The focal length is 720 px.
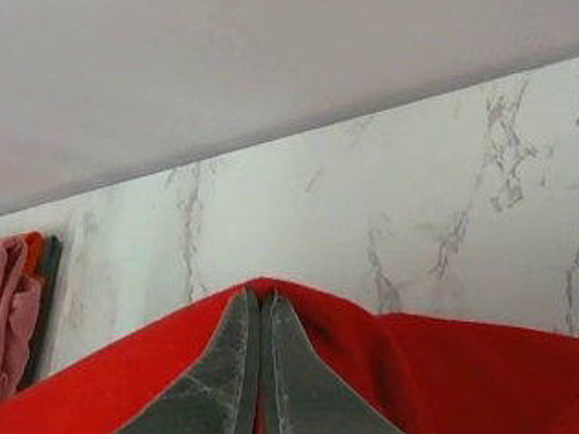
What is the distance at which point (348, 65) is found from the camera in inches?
10.80

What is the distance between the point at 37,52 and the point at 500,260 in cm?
21.4

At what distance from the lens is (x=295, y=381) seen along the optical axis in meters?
0.097

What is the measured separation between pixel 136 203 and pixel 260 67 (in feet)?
0.730

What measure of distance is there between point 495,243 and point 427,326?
0.038 metres

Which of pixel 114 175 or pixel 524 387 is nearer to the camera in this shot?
pixel 524 387

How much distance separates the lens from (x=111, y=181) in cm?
52.9

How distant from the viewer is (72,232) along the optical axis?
575 mm

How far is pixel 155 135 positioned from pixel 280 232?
4.32 inches

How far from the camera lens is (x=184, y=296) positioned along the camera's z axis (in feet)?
1.304

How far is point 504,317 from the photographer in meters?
0.229

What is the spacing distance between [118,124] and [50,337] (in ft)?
0.766

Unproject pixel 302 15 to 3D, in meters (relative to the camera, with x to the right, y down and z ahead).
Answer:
(0.004, -0.068, 0.242)

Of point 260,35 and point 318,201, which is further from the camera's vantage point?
point 318,201

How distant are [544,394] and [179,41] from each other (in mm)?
181

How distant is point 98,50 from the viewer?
299mm

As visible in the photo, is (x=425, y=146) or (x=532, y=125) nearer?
(x=532, y=125)

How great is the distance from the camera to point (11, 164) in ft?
1.781

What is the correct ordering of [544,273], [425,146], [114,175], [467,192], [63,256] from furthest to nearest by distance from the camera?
[63,256], [114,175], [425,146], [467,192], [544,273]

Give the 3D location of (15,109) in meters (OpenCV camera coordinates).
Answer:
(-0.155, -0.061, 0.403)

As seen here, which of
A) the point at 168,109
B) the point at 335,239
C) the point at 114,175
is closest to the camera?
the point at 335,239

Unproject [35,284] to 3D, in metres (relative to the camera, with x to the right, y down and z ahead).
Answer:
(-0.197, 0.052, 0.552)

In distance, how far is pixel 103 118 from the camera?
0.389m
